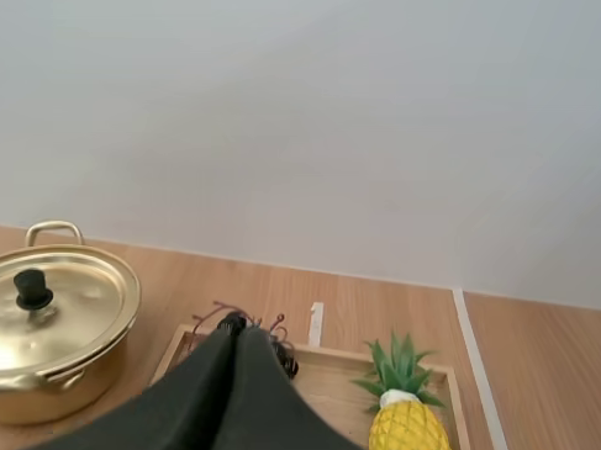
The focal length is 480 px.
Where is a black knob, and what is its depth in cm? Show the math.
Pixel: (36, 296)
Opposite edges: (22, 271), (40, 309)
Size in pixels = √((40 - 22)² + (309 - 271)²) = 42 px
Real size ≈ 3.4 cm
Distance = focal length · real size / size in pixels = 480 · 3.4 / 42 = 38.9 cm
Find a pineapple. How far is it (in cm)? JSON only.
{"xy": [409, 439], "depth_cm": 32.6}
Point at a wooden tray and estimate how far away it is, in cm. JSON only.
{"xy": [327, 370], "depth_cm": 44.5}
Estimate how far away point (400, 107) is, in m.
0.47
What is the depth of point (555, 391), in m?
0.46
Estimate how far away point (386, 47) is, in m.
0.45
